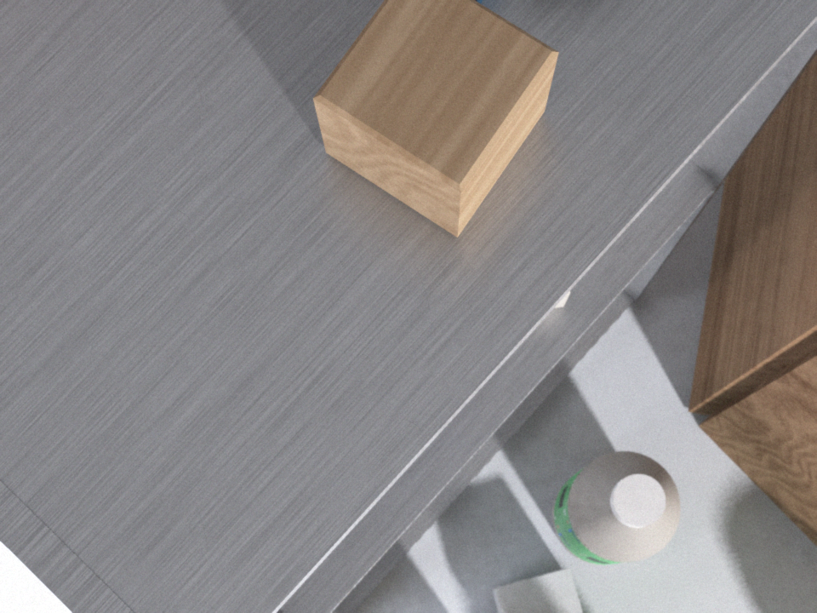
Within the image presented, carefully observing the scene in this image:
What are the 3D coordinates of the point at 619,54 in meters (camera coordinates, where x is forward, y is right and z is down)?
(0.389, 0.063, -0.075)

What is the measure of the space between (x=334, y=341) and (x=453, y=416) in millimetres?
40

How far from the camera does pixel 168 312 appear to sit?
0.375 m

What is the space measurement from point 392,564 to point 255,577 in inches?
21.98

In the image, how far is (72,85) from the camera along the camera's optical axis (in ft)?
1.279

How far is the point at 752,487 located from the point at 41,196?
666mm

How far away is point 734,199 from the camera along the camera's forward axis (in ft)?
2.990

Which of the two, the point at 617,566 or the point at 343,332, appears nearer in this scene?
the point at 343,332

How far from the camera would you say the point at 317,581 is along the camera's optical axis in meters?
0.632

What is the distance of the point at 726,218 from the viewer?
931mm

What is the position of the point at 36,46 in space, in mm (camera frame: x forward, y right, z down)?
(393, -112, -78)

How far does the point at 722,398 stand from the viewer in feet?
2.814

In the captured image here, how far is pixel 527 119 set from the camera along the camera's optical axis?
363 millimetres

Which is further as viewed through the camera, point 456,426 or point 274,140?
point 456,426

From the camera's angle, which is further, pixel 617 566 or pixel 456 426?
pixel 617 566

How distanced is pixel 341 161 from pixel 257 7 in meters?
0.056

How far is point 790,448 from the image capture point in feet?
2.614

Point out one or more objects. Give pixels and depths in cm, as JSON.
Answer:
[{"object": "cube", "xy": [435, 103], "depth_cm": 33.8}]
